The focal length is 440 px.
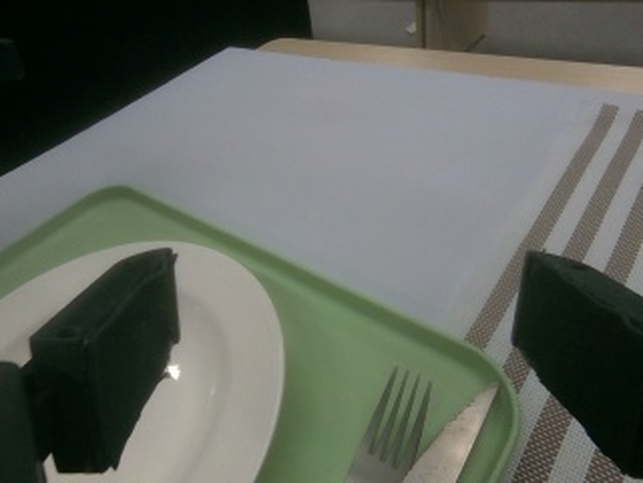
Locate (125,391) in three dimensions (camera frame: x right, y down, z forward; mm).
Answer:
(-34, 26, 74)

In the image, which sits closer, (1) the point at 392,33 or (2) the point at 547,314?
(2) the point at 547,314

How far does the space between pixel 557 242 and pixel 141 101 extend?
1.580 ft

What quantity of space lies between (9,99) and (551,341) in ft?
3.02

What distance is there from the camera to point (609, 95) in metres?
0.37

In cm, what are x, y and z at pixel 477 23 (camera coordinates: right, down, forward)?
(66.2, -93.0, 187.7)

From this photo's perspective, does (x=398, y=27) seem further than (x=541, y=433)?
Yes

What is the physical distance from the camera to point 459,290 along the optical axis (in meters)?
0.26

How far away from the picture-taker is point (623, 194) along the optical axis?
28.7 cm

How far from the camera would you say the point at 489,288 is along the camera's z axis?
0.834ft

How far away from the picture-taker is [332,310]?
0.26 meters

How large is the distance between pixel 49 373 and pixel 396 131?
367mm

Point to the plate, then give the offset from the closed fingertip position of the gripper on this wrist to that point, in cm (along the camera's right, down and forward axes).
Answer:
(222, 333), offset (-5.8, 4.3, 12.2)

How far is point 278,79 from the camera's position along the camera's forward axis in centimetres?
52.0

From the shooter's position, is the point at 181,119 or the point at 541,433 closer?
the point at 541,433

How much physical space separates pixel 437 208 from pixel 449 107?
0.14 metres

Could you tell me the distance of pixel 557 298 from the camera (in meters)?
0.08

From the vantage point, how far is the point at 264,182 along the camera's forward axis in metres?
0.38
